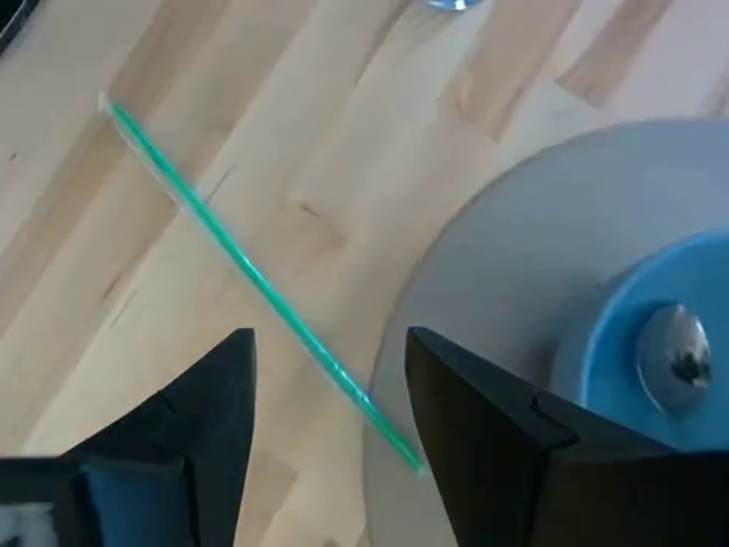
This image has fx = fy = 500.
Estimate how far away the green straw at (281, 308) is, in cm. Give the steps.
True size ≈ 27.1 cm
Opposite edges: (101, 96), (422, 474)
Apparent size = √((422 − 101)² + (474 − 96)²) = 496 px
Distance from the camera = focal length × true size ÷ apparent size = 500 × 27.1 ÷ 496 = 27.3 cm
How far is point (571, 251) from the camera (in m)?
0.272
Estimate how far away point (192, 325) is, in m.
0.266
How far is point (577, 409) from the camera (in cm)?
7.0
